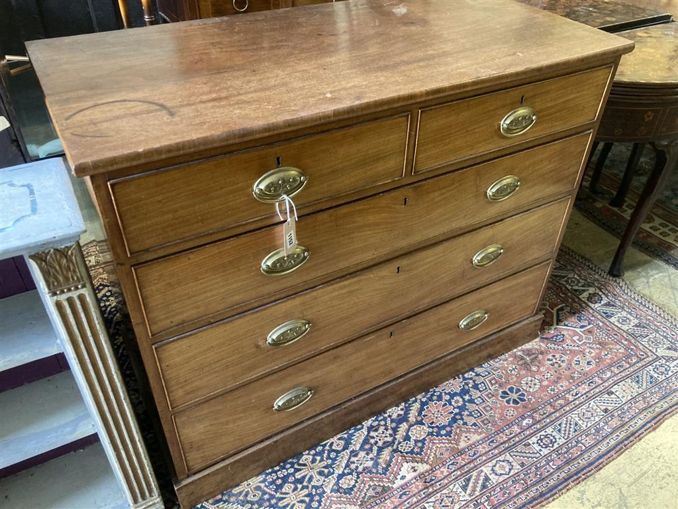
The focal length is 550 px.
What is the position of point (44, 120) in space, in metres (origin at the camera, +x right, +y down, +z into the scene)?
(-1.34, -0.61, 2.50)

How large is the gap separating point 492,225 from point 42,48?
1.11 metres

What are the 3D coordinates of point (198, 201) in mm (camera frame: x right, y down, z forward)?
(-237, -90, 922)

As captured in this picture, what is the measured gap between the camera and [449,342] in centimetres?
159

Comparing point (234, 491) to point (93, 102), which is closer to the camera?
point (93, 102)

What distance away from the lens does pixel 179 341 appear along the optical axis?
106 centimetres

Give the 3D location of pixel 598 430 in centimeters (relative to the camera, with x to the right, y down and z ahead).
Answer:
(72, 49, 152)

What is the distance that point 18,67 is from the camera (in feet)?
8.16

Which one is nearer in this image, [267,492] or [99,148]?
[99,148]

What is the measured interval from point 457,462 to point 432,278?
0.50 m

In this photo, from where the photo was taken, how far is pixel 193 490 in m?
1.30

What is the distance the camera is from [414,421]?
1.54 meters

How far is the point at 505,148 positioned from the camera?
4.12ft

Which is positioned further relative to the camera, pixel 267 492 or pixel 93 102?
pixel 267 492

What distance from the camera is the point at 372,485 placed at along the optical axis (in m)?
1.39

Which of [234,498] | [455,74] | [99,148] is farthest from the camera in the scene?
[234,498]

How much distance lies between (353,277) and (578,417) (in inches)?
33.0

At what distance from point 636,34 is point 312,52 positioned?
51.7 inches

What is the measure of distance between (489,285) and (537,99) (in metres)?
0.54

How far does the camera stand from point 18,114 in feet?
8.21

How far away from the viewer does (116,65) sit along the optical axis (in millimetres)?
1092

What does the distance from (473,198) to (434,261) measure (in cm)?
18

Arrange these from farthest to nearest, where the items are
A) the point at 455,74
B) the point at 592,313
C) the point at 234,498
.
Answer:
the point at 592,313 > the point at 234,498 > the point at 455,74
